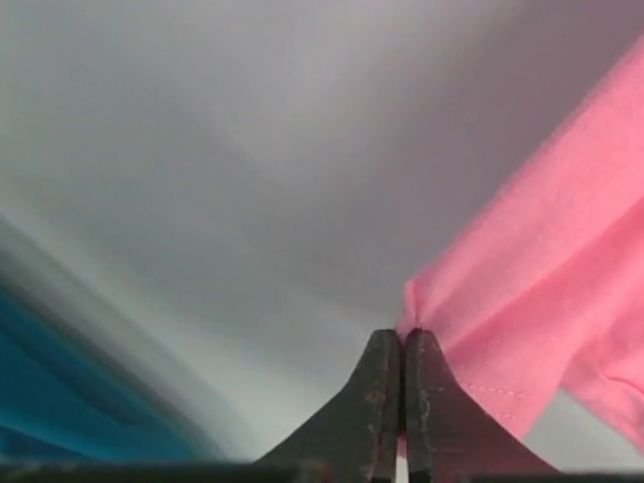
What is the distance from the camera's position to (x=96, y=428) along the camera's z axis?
0.221 m

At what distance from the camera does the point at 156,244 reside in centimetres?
22.8

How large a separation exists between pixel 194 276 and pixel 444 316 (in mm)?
108

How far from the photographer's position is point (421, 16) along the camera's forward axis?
0.578 ft

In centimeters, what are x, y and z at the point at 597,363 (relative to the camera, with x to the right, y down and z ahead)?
(8.7, 3.8, 20.4)

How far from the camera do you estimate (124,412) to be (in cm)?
23.5

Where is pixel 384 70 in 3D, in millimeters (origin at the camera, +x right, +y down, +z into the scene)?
(17, -46, 185)

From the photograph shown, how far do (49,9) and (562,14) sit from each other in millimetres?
139

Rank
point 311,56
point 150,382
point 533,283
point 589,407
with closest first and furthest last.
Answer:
point 533,283 → point 311,56 → point 589,407 → point 150,382

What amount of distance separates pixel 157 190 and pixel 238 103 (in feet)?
0.133

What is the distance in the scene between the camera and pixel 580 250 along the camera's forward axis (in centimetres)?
16.8

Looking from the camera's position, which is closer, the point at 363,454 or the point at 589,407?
the point at 363,454

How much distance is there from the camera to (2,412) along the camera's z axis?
20.0 centimetres

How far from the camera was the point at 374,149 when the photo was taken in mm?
196

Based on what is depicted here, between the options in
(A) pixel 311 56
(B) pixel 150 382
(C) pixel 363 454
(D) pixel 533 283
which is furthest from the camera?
(B) pixel 150 382

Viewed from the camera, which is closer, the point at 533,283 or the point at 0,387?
the point at 533,283

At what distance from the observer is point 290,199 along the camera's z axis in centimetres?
21.0

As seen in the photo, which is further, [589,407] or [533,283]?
[589,407]

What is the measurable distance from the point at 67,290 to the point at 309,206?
9.4 cm

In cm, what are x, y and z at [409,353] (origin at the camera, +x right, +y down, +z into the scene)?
(1.7, 2.1, 12.8)

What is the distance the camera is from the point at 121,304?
24.3 centimetres

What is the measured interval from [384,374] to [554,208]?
62 mm

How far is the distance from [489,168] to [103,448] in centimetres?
14.5
